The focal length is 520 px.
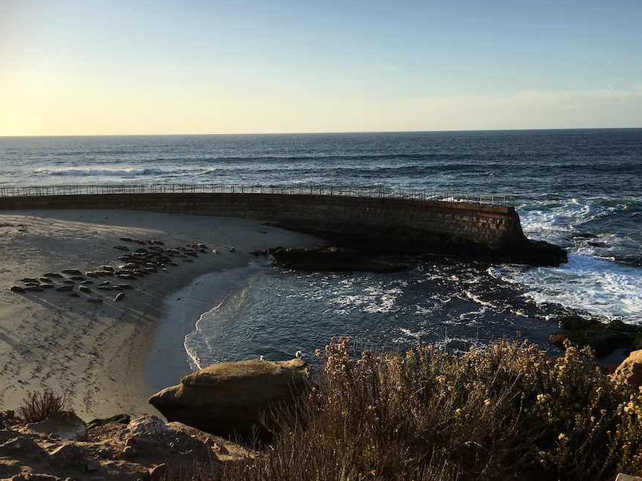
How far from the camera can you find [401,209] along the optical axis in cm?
3329

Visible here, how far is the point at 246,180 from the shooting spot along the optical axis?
6855cm

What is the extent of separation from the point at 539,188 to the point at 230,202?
34.8 metres

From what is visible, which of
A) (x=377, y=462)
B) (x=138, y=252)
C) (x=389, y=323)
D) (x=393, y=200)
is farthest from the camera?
(x=393, y=200)

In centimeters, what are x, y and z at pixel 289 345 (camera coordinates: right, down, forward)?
(-99, 334, 1641)

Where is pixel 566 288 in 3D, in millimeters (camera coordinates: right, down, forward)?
(10903, 2149, 23019)

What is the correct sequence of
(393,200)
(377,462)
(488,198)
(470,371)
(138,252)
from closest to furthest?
(377,462) < (470,371) < (138,252) < (393,200) < (488,198)

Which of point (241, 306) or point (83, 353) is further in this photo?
point (241, 306)

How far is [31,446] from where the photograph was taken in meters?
6.26

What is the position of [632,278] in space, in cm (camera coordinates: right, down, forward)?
(1439, 176, 2397)

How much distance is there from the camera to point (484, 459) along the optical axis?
5556mm

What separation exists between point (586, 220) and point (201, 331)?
1274 inches

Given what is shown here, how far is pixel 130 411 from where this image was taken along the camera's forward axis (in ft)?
38.2

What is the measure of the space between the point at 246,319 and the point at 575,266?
1752 centimetres

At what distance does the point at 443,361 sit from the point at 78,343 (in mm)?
12201

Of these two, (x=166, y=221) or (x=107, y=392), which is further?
(x=166, y=221)

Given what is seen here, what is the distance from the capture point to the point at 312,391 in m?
6.42

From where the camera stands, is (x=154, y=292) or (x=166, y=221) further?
(x=166, y=221)

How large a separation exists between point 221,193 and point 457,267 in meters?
18.9

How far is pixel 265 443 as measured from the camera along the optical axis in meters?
7.92

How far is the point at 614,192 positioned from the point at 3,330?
53717 millimetres

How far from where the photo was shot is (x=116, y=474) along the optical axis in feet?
19.9

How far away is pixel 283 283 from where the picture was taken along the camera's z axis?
24.1 meters
